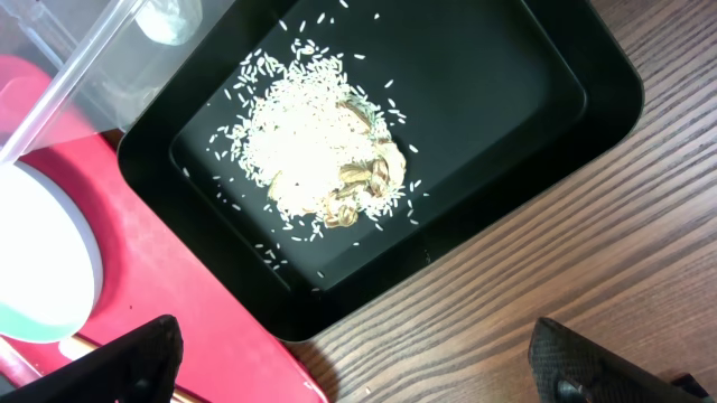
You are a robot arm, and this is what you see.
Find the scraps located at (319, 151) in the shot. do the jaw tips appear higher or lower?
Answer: lower
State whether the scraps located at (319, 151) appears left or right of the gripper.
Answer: left
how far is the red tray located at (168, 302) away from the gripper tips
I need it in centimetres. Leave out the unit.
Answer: 28.9
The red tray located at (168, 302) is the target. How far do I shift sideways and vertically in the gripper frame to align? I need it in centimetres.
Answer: left by 16.8, then down by 14.7
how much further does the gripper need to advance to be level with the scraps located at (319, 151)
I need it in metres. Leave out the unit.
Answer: 0.166
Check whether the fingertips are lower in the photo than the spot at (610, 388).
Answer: no
